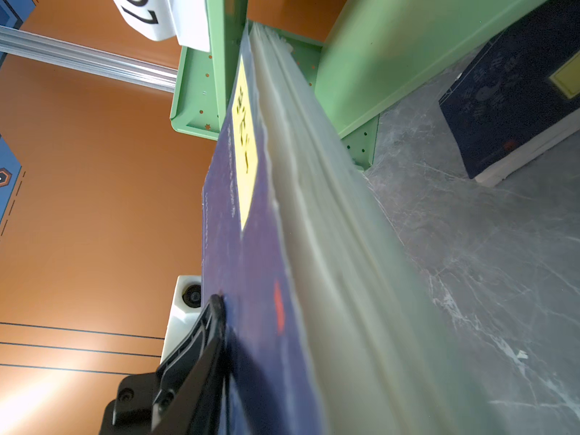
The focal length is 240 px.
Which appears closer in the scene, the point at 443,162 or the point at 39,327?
the point at 443,162

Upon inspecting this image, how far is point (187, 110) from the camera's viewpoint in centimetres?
38.1

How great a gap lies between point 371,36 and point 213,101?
9.70 inches

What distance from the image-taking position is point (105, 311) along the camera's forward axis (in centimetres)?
52.1

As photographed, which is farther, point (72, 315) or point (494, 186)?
point (72, 315)

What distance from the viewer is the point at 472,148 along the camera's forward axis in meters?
0.263

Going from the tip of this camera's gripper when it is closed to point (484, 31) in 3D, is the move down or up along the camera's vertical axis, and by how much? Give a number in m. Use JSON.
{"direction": "up", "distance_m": 0.142}

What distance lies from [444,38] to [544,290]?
190 mm

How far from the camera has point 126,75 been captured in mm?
612

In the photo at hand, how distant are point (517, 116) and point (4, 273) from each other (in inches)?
34.78

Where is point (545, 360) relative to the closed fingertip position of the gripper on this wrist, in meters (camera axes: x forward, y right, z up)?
(0.110, 0.197, -0.050)

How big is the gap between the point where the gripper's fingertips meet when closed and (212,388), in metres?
0.023

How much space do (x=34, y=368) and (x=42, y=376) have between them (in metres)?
0.023

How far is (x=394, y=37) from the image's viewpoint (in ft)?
0.724

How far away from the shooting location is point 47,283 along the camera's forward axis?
49.6 centimetres

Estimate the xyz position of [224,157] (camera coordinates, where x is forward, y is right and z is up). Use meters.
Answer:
(0.148, -0.042, 0.035)

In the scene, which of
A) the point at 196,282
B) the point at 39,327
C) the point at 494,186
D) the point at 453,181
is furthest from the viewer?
the point at 39,327

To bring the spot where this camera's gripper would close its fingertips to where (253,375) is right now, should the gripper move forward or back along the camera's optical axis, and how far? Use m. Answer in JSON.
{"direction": "back", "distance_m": 0.022}

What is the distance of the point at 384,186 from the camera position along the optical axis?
1.382 feet

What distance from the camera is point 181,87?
1.229ft

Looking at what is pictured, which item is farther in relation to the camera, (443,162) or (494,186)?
(443,162)

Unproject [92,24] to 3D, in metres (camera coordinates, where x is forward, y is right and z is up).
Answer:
(0.525, -0.476, 0.433)

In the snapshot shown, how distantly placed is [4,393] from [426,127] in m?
0.892

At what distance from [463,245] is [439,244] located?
0.030 metres

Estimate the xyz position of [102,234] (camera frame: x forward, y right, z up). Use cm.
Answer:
(54.5, -45.5, -3.8)

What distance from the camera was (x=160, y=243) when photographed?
0.580 meters

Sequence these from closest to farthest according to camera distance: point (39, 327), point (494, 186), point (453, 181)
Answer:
1. point (494, 186)
2. point (453, 181)
3. point (39, 327)
